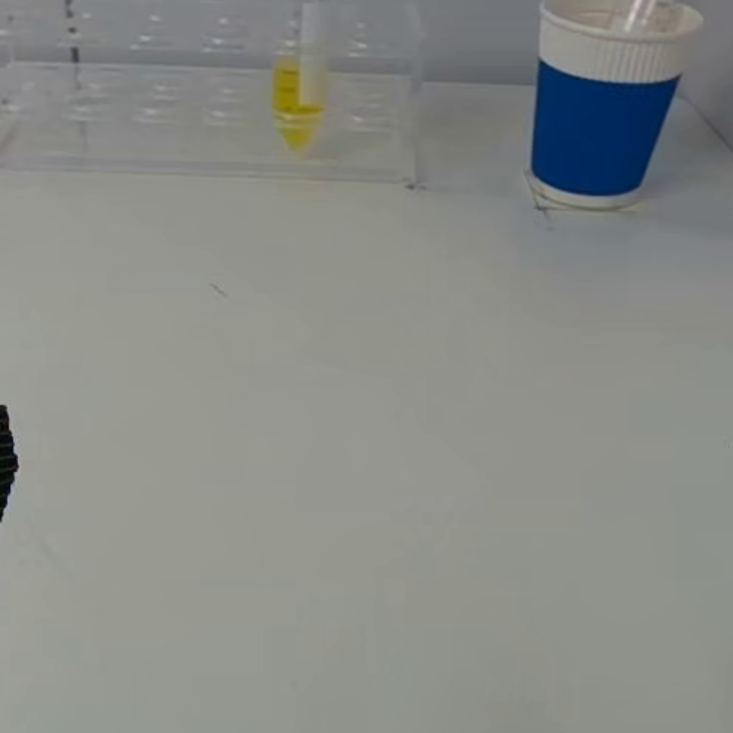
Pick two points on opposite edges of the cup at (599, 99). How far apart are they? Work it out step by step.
True size ≈ 6.3 cm
Endpoints: (536, 94), (669, 105)
Apparent size = √((669 - 536)² + (105 - 94)²) = 133 px
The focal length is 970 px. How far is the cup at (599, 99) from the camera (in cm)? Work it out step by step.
Distance = focal length · true size / apparent size = 970 · 6.3 / 133 = 45.9 cm
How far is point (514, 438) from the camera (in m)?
0.351
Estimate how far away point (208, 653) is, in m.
0.270
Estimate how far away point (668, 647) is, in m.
0.277
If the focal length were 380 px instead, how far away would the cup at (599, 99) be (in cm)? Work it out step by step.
Distance = focal length · true size / apparent size = 380 · 6.3 / 133 = 18.0 cm
